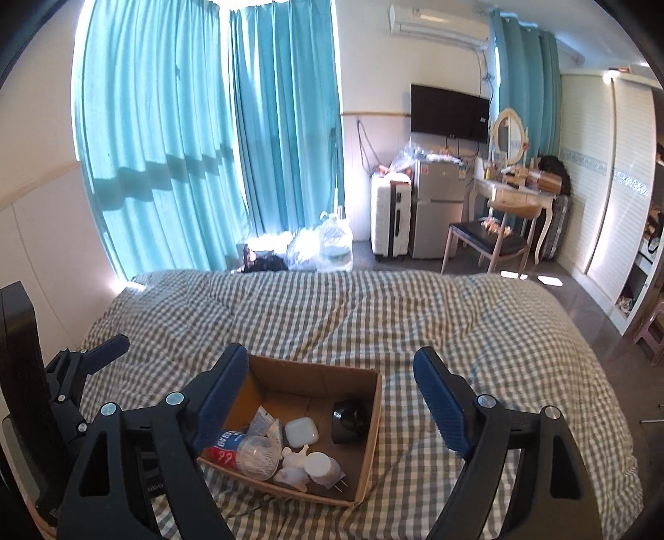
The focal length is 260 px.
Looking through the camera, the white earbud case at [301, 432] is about 0.4 m away.
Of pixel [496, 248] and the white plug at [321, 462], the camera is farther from pixel [496, 248].
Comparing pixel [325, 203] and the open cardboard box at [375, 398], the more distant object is pixel [325, 203].
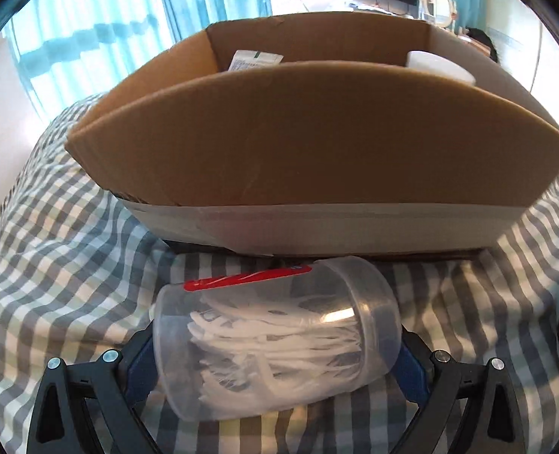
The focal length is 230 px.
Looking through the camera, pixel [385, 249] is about 0.1 m away.
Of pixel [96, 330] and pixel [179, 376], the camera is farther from pixel [96, 330].
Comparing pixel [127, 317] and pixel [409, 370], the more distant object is pixel [127, 317].
